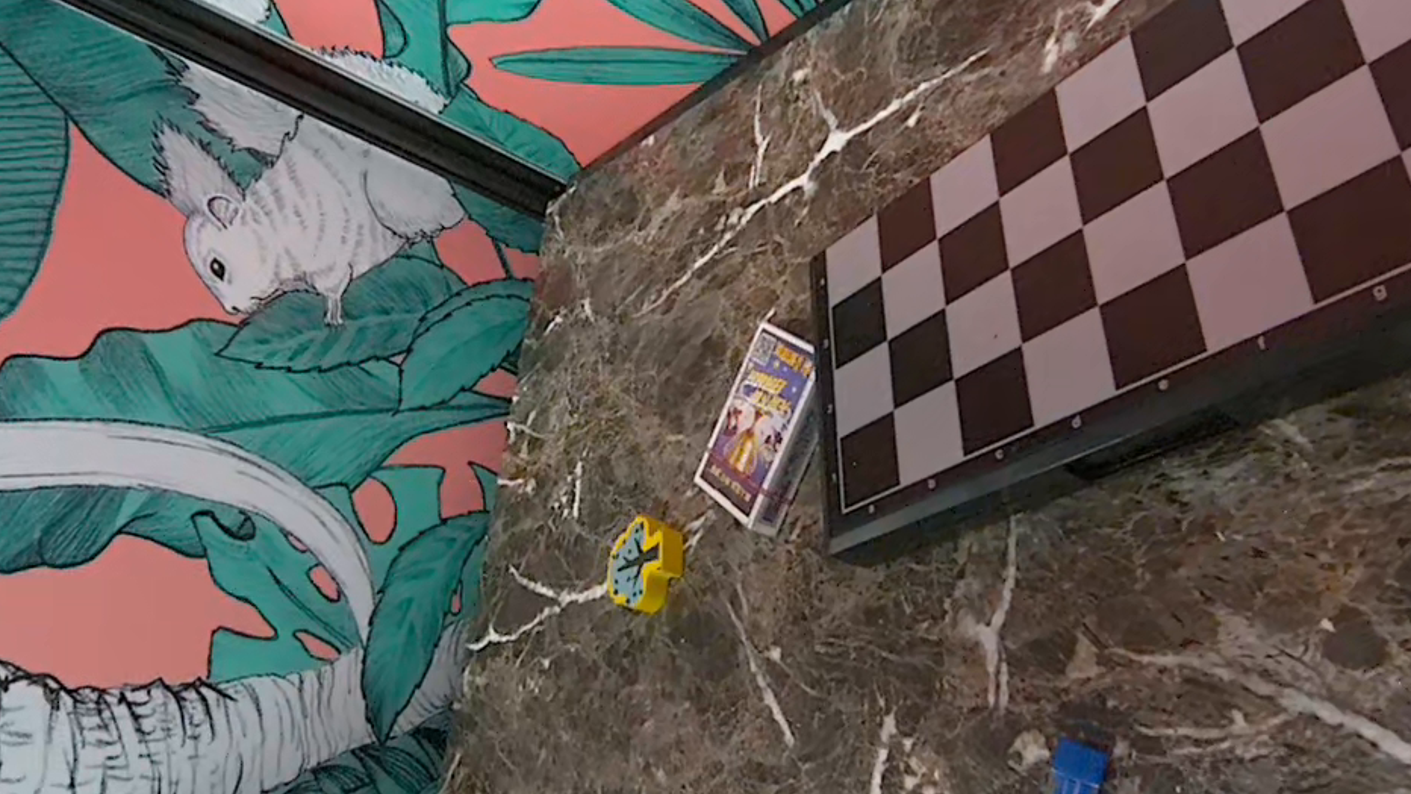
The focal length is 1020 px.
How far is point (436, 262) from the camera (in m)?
0.850
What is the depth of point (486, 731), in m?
0.696
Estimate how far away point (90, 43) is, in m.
0.722
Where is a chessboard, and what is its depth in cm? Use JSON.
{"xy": [1351, 164], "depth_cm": 29.8}
